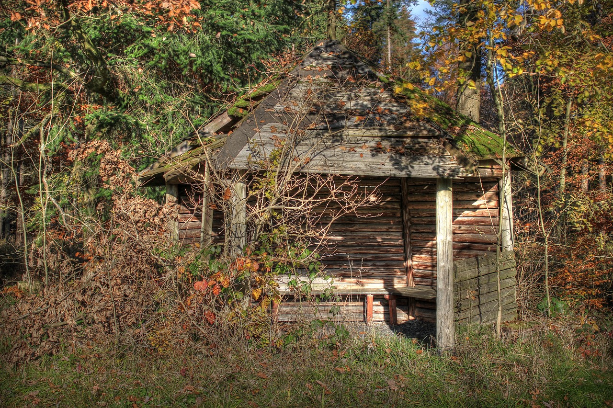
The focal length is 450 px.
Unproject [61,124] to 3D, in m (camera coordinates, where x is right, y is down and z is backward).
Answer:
(-6.48, -2.11, -12.01)

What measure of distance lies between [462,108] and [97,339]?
34.1ft

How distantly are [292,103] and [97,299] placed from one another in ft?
12.9

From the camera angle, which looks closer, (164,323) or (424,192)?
(164,323)

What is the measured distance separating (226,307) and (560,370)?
410cm

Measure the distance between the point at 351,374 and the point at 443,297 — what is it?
192 centimetres

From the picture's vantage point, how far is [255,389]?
4832 mm

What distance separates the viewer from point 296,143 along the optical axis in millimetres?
6371

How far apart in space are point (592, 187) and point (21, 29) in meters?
18.2

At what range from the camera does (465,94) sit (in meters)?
12.6

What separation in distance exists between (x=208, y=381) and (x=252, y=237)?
205 cm

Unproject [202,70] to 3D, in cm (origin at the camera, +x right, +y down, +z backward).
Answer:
(-298, -385, -1306)

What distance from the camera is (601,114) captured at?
32.4ft

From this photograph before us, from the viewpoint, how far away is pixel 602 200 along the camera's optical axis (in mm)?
9695

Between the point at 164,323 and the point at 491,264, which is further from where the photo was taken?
the point at 491,264

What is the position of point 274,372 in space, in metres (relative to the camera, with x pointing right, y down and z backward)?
(-0.36, 1.90, -5.13)

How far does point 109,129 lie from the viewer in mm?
12648

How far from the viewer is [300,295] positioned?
5852mm

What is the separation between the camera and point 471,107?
12.3 metres

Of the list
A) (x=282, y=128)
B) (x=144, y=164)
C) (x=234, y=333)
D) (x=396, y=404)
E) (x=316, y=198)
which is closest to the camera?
(x=396, y=404)

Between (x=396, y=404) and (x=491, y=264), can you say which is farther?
(x=491, y=264)

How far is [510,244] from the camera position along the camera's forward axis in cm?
798

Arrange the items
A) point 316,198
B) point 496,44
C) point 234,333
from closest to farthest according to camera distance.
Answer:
point 234,333 → point 496,44 → point 316,198
